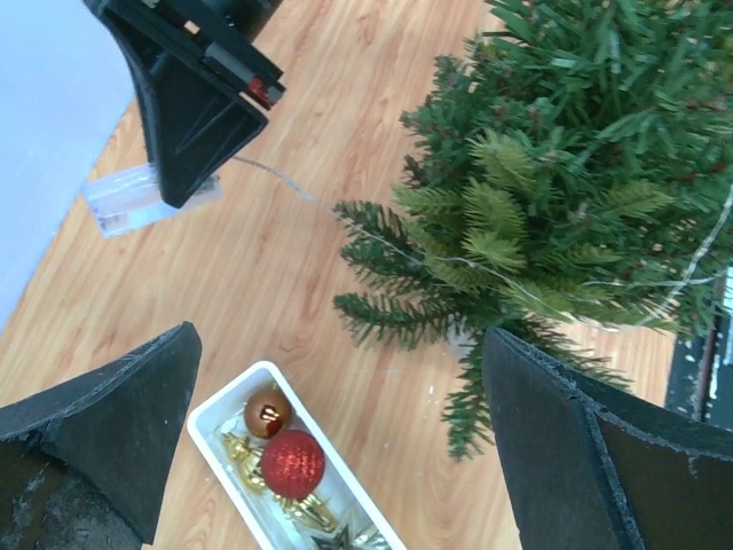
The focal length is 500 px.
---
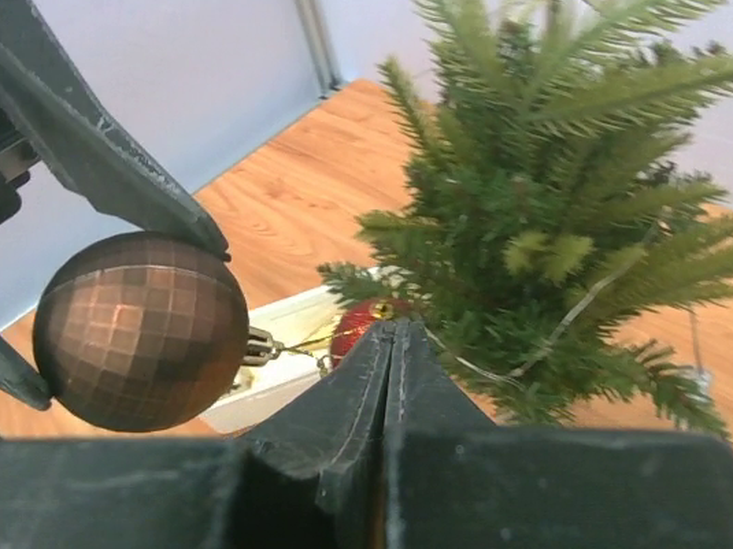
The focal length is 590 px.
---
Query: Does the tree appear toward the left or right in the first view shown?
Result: right
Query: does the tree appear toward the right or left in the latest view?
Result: right
